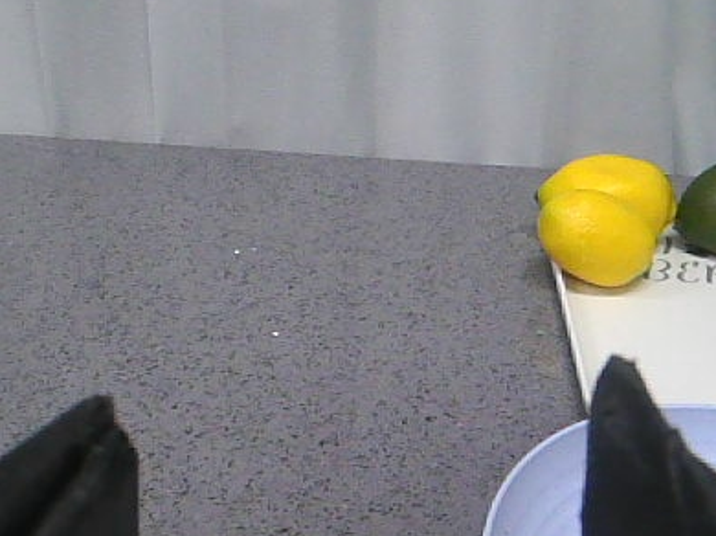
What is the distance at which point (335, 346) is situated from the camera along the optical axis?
510 millimetres

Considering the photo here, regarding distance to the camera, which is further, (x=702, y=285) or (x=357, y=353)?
(x=702, y=285)

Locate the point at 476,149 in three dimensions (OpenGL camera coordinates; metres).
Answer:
(0.100, 0.100, -0.759)

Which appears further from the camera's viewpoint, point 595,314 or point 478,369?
point 595,314

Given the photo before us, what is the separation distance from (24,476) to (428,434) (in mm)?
369

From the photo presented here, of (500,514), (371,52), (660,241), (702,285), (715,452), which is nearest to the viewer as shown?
(500,514)

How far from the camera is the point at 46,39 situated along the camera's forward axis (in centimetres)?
73.0

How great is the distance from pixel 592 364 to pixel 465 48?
0.319m

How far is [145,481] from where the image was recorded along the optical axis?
0.410 metres

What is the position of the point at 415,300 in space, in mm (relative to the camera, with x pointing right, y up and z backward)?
(36, -20, -557)

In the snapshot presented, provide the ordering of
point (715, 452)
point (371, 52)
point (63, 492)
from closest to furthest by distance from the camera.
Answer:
point (63, 492), point (715, 452), point (371, 52)

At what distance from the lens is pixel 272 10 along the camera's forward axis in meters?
0.706

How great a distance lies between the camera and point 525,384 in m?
0.482

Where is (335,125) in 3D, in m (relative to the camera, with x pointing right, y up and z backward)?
(-0.019, 0.119, -0.754)

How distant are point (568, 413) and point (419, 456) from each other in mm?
86

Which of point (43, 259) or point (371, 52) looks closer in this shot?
point (43, 259)

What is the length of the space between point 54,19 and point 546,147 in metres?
0.411

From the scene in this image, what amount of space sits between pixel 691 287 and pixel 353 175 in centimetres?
27.9

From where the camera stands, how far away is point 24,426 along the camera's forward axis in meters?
0.442

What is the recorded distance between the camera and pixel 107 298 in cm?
54.9

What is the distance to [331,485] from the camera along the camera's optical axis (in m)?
0.411

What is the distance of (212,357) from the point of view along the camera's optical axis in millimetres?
498

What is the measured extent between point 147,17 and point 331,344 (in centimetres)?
34.8
